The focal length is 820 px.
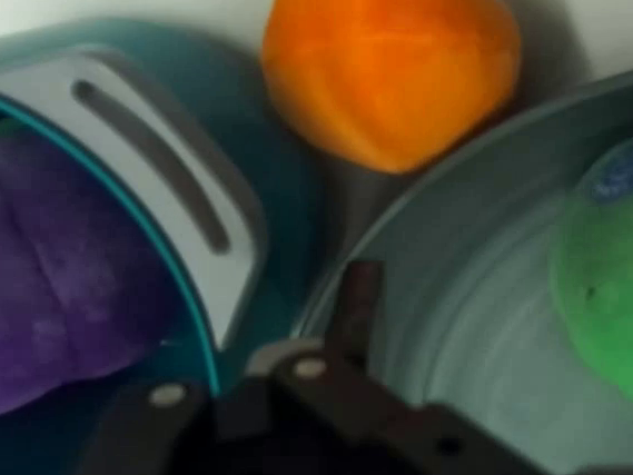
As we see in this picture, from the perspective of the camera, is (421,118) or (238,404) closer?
(238,404)

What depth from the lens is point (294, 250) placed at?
0.192 metres

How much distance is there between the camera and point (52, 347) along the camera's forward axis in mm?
198

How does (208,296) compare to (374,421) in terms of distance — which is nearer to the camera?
(374,421)

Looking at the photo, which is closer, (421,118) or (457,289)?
(421,118)

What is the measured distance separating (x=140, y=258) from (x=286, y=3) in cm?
7.0

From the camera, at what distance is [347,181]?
218 mm

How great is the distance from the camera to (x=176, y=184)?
0.146 meters

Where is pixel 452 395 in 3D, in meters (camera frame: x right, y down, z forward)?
(0.038, 0.045, 0.231)

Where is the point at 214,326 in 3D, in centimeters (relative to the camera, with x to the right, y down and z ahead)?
(-1.8, 1.6, 15.5)

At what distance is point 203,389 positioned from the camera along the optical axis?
0.117 metres

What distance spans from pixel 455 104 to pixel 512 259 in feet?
0.193

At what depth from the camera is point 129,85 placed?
5.49 inches

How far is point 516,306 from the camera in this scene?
0.213 m

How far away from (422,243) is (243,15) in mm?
76

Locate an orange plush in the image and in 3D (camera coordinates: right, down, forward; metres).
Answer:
(384,46), at (0.013, -0.038, 0.160)

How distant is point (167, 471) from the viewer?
0.329ft

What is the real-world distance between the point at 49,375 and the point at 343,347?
3.96 inches

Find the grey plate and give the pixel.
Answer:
[473, 315]
